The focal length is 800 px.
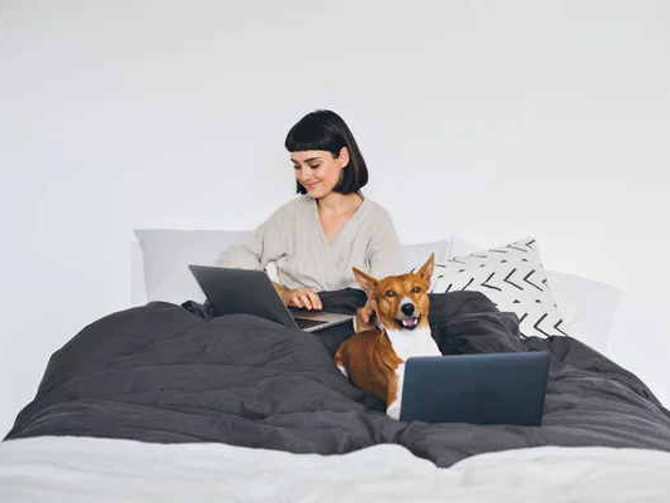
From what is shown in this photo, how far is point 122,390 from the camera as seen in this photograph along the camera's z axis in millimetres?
1685

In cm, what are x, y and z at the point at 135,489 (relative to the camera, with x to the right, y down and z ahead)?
(-29, 35, 117)

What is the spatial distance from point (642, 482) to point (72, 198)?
2596 millimetres

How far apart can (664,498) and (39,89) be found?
2.84 m

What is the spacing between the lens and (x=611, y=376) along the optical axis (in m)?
1.99

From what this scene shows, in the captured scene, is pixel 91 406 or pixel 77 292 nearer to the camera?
pixel 91 406

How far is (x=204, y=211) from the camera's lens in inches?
128

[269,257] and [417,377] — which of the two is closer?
[417,377]

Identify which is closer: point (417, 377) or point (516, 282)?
point (417, 377)

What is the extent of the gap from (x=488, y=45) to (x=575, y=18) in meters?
0.35

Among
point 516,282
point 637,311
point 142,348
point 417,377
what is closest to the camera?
point 417,377

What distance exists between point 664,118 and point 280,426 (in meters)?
2.28

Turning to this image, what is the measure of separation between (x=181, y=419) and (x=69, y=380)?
473mm

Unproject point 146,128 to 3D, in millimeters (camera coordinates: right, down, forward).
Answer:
(-758, -493, 3235)

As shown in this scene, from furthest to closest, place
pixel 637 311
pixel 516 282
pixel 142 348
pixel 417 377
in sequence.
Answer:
pixel 637 311 → pixel 516 282 → pixel 142 348 → pixel 417 377

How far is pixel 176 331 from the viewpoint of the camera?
206 cm

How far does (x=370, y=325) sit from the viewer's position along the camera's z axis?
2152 mm

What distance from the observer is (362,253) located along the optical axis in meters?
2.62

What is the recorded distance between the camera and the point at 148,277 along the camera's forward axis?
286 centimetres

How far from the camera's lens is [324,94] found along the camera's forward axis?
127 inches

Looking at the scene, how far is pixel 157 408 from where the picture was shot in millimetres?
1606

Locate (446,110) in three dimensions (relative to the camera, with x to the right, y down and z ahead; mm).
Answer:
(446, -564, 3203)

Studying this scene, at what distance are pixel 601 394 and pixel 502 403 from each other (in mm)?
411
